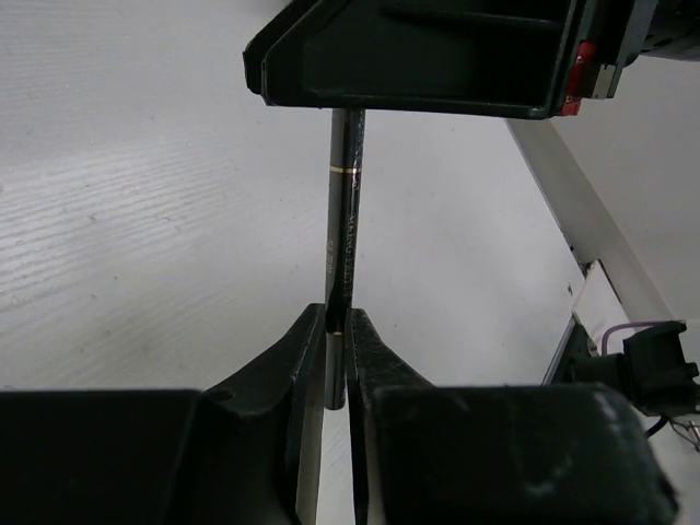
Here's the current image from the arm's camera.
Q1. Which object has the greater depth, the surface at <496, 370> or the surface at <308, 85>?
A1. That's the surface at <496, 370>.

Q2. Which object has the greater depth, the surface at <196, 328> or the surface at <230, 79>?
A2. That's the surface at <230, 79>.

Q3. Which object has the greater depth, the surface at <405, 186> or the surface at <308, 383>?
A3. That's the surface at <405, 186>.

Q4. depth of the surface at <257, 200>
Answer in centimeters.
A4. The depth is 30.0 centimetres.

